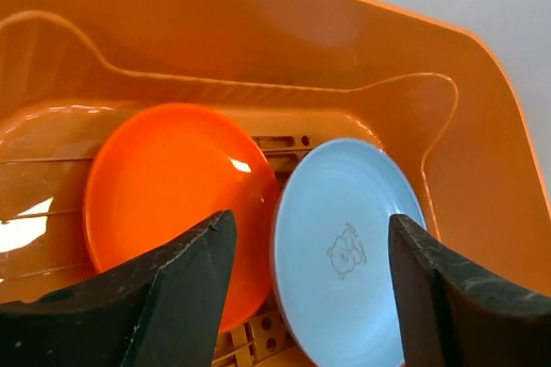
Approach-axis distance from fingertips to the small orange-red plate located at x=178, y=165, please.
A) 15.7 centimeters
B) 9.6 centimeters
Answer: B
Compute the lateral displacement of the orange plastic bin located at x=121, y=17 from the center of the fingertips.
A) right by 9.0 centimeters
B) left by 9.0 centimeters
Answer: B
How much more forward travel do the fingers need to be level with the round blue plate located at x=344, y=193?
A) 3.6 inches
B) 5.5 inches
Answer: B
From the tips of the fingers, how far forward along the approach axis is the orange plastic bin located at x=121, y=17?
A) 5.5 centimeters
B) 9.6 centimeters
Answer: B
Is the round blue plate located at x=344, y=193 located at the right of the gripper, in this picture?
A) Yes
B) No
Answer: A
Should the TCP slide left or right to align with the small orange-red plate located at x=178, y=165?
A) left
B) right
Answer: A
